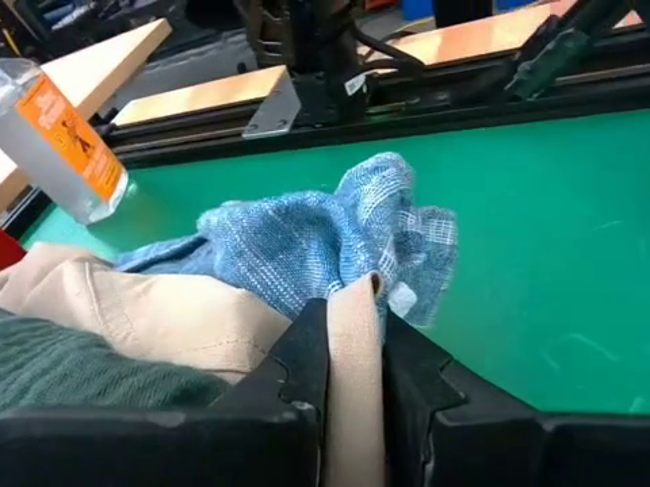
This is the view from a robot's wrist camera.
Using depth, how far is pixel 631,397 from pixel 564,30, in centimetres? 20.0
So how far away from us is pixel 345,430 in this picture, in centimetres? 7.2
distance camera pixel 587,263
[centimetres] 23.1
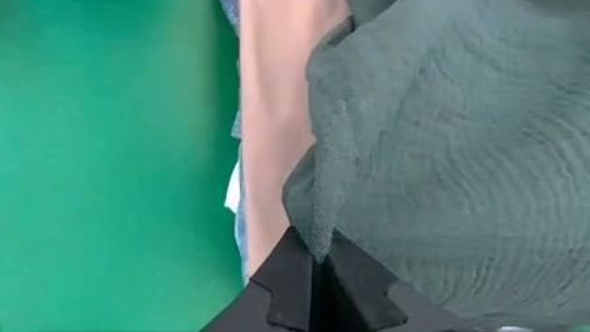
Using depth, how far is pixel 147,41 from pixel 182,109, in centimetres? 5.9
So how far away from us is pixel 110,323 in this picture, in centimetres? 31.6
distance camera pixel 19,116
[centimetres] 30.3
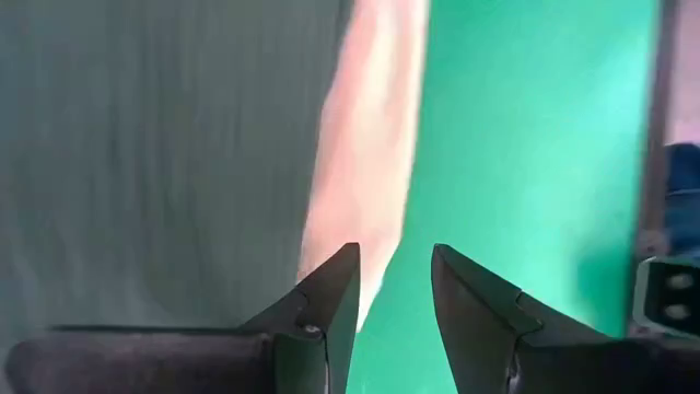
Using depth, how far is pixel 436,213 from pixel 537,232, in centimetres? 6.9
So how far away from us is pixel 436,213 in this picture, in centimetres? 21.9
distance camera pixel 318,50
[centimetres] 20.9
